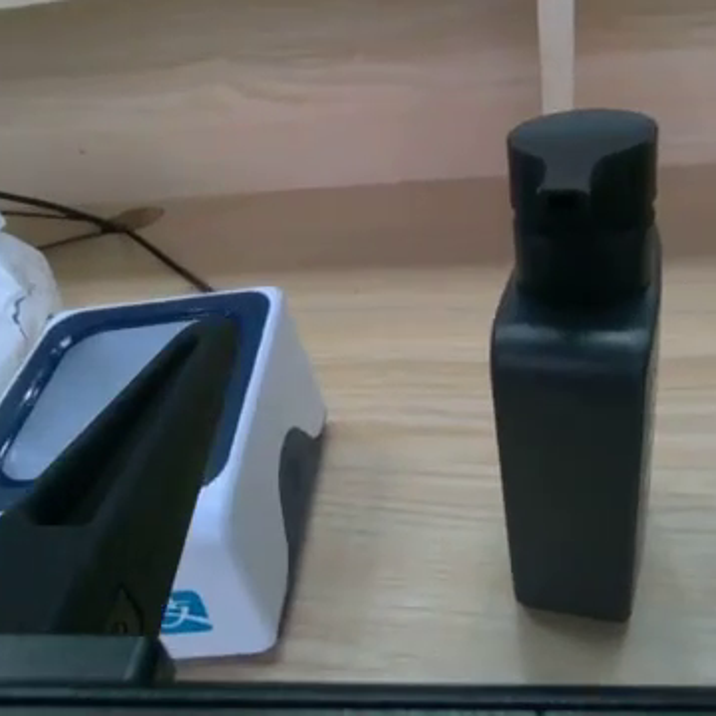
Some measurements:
width across the bottle near (x=575, y=438) = 34mm.
viewer distance to the bottle near (x=575, y=438) = 145mm.
